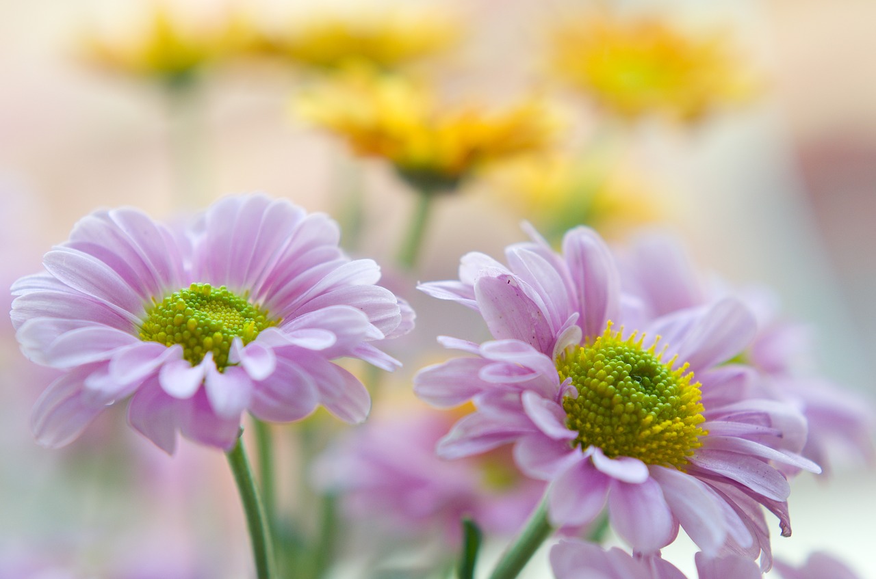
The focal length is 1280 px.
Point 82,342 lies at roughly 12.4 cm from the camera.
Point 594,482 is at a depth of 12.8 cm.
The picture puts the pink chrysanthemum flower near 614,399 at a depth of 13.9 cm.
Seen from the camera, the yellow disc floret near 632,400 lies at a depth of 14.1 cm.
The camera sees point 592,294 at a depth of 14.6 cm.
